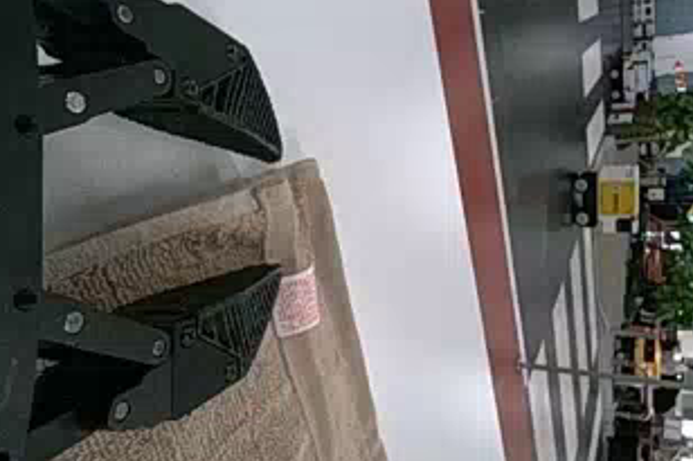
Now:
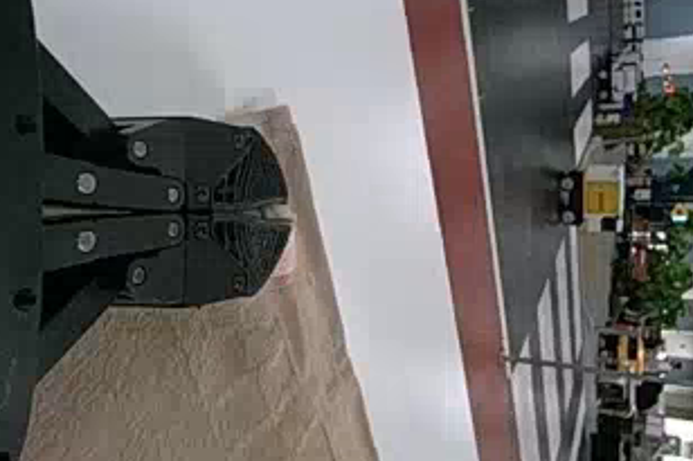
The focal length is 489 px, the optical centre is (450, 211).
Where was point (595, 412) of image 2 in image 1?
[611, 416]
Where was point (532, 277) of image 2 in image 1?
[547, 282]
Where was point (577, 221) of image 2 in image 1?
[591, 222]
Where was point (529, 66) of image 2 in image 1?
[541, 67]
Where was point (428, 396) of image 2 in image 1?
[463, 446]
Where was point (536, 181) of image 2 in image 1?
[550, 183]
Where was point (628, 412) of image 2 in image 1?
[646, 415]
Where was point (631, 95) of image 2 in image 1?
[643, 94]
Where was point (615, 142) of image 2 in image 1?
[627, 142]
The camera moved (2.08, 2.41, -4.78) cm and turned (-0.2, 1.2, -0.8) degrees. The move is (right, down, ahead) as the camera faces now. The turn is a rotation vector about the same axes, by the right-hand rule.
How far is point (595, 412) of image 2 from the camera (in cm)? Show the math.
Match in image 1: (611, 416)
Lens distortion: small
With the camera's turn undone = (611, 416) rotated by (0.2, -1.2, 0.8) degrees = (597, 415)
Shift in y = 415 - 412 = 3 px, too small to triangulate
Estimated depth ~ 817.3 cm
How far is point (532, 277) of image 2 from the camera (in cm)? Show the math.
Match in image 1: (547, 282)
Lens distortion: small
With the camera's turn undone = (547, 282) rotated by (0.2, -1.2, 0.8) degrees = (535, 281)
Shift in y = 281 - 277 = 4 px, too small to triangulate
Estimated depth ~ 440.5 cm
